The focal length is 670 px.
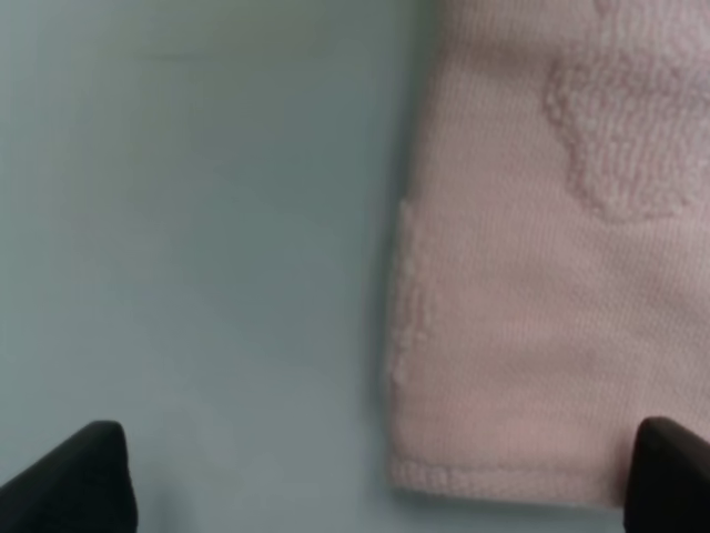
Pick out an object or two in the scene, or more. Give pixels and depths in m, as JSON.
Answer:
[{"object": "pink towel", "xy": [545, 278], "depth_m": 0.118}]

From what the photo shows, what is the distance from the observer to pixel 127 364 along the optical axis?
13.6cm

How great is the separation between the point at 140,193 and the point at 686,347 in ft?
0.34

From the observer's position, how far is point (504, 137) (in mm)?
114

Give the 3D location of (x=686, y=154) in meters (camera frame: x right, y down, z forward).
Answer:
(0.054, -0.019, 0.112)

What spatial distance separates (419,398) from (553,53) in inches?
2.45

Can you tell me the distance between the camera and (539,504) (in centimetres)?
13.3

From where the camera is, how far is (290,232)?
125 mm

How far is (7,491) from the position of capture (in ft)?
0.28

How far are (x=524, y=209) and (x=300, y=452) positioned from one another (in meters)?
0.07

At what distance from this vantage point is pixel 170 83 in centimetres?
12.1

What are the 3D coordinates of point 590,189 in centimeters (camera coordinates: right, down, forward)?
(3.9, -1.3, 11.5)

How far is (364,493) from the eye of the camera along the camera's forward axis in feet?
0.45

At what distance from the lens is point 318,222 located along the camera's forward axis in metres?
0.12
